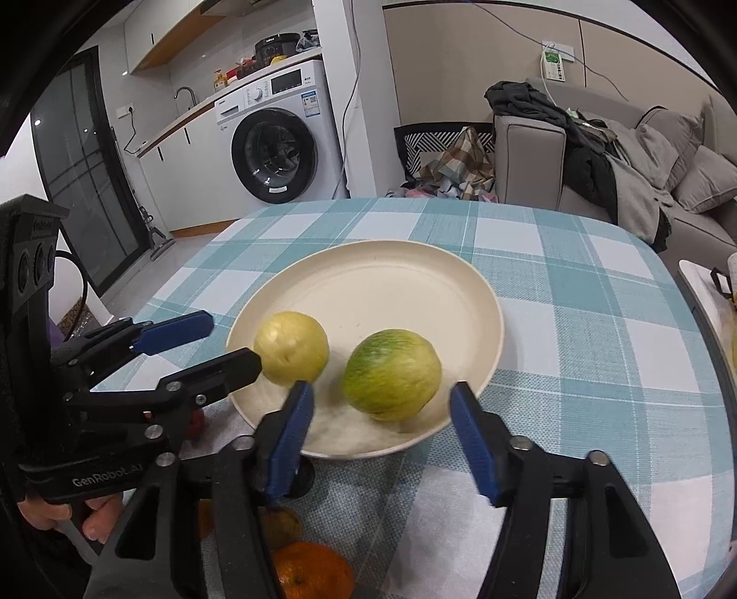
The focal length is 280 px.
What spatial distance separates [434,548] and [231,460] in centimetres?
10.8

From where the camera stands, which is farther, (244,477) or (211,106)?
(211,106)

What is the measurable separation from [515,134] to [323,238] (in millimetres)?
664

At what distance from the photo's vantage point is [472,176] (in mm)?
1237

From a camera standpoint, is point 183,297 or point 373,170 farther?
point 373,170

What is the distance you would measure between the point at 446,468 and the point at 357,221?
12.38 inches

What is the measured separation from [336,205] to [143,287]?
1858 millimetres

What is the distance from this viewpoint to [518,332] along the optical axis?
0.628 feet

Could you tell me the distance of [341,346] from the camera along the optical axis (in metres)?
0.203

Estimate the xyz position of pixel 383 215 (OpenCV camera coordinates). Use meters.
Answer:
(0.002, -0.138, 0.360)

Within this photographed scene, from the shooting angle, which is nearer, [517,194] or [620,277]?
[620,277]

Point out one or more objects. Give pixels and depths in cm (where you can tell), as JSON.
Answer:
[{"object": "round green-and-yellow citrus fruit", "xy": [391, 375], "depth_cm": 12.6}, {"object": "orange mandarin", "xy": [309, 570]}]

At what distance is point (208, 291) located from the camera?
29.8cm

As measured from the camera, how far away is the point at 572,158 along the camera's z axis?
58.9cm

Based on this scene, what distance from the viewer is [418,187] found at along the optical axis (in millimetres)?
1395

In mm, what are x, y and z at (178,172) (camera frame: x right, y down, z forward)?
(-1377, -994, 1349)

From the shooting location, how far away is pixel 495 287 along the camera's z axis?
0.229 metres

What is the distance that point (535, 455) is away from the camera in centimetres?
6.7
